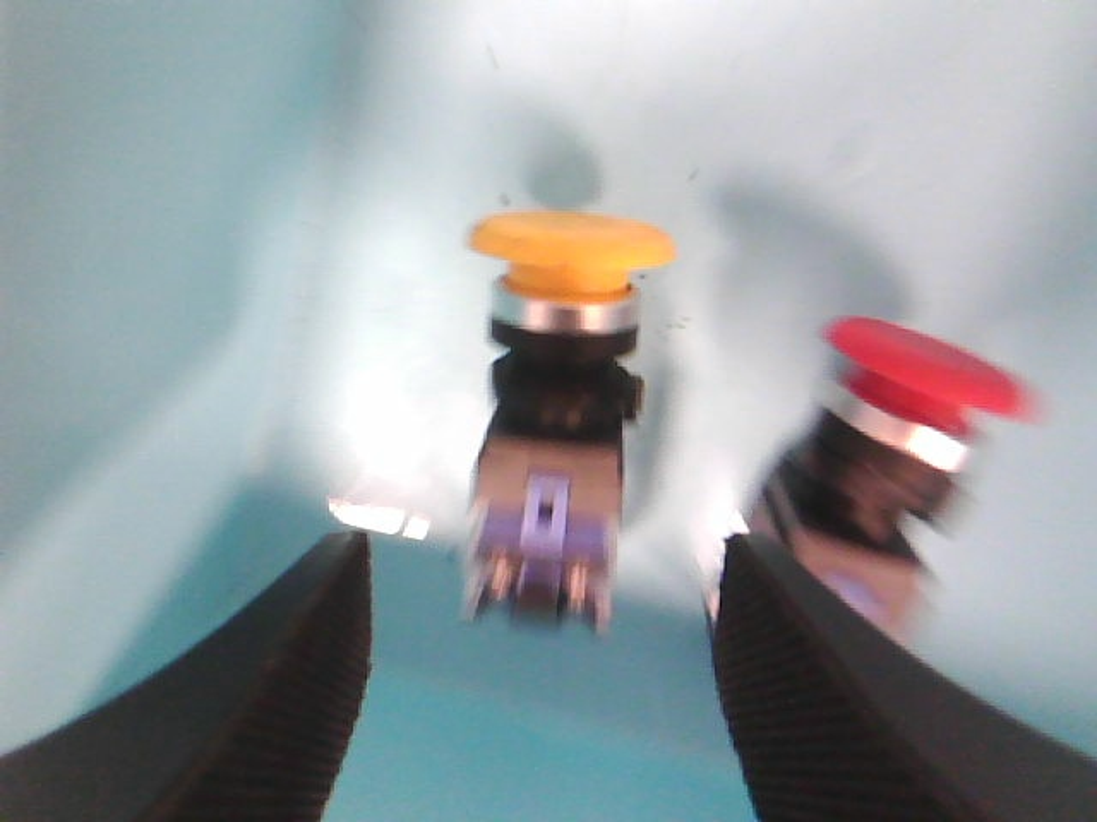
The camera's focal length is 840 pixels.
how long the yellow button near [566, 256] in real life
I need it in millimeters. Just the number.
=> 35
Can you estimate how far the red button near [912, 375] is from the yellow button near [566, 256] in millimeters? Just the number.
=> 66
